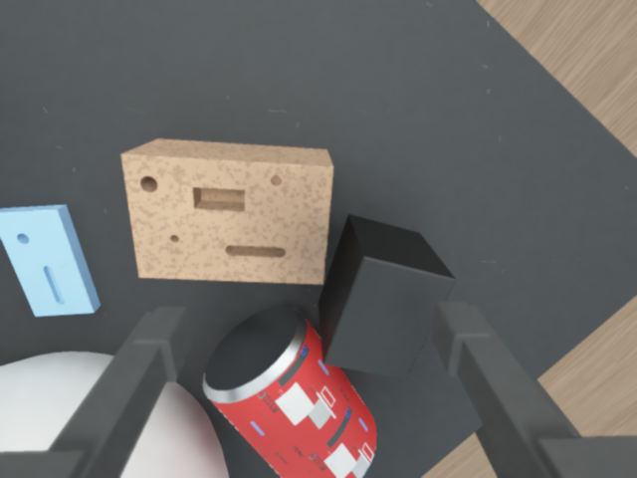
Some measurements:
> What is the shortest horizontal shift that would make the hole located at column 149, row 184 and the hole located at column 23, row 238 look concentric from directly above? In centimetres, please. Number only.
11
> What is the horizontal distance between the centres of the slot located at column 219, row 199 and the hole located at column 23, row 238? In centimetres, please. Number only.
13
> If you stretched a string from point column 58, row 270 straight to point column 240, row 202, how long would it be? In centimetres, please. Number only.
13
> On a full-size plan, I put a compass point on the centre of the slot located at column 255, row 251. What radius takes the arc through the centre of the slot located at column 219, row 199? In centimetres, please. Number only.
3
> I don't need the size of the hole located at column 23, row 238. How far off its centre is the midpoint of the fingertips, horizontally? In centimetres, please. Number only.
17
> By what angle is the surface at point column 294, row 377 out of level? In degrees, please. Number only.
40
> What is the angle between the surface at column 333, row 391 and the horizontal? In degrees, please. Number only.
64
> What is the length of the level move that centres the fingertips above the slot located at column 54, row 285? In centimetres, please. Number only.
17
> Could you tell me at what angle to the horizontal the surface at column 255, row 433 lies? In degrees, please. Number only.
21
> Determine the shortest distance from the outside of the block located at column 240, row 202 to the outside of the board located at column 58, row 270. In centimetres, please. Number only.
6
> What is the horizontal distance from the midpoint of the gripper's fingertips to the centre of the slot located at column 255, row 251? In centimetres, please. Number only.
3
